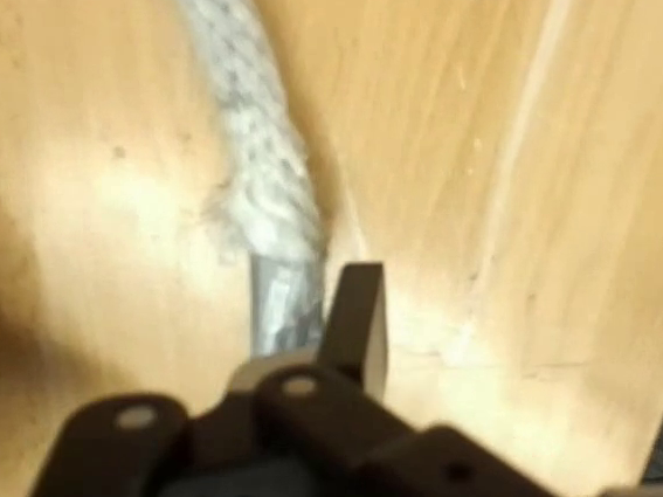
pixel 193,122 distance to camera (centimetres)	24.4
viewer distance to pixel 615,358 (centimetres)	25.9
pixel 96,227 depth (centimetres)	26.5
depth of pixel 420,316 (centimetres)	26.3
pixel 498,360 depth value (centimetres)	26.6
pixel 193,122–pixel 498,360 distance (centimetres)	11.6
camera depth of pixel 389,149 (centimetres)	23.8
